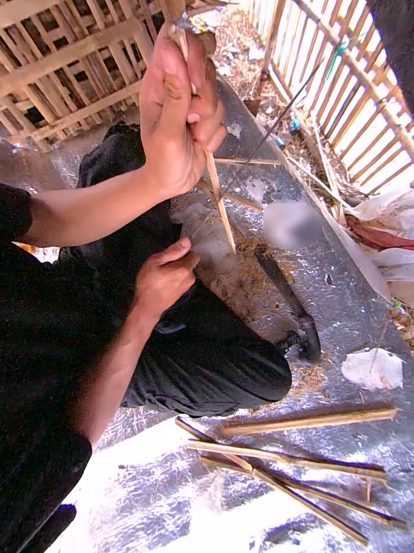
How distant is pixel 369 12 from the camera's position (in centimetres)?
90.4

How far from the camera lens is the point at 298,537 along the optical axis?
500mm

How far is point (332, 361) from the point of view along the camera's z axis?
1.890 feet

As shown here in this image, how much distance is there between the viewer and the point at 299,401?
22.06 inches

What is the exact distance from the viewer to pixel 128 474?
53.5 centimetres

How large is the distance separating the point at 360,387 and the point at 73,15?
1.31 m

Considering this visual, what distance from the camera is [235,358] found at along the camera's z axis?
17.88 inches

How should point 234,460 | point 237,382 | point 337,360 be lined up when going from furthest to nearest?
point 337,360 > point 234,460 > point 237,382

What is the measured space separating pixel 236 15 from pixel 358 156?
1.69 meters

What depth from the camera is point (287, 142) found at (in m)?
1.43

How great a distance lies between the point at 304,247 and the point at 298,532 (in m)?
0.73

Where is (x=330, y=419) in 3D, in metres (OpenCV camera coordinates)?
(0.332, 0.384, 0.547)

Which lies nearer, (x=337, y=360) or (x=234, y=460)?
(x=234, y=460)

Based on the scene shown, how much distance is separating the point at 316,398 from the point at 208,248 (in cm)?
52.4

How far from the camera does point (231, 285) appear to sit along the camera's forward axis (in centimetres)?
62.0

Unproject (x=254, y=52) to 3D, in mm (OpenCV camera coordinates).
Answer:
(398, -1873, 1707)

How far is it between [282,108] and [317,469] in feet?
6.46

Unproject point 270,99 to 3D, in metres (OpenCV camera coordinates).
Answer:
(0.486, -1.362, 1.565)

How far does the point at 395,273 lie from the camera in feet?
3.34

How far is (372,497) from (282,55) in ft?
7.82

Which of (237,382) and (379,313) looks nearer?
(237,382)

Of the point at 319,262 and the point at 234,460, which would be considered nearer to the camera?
the point at 234,460

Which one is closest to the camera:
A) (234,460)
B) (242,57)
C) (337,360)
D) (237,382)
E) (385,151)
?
(237,382)
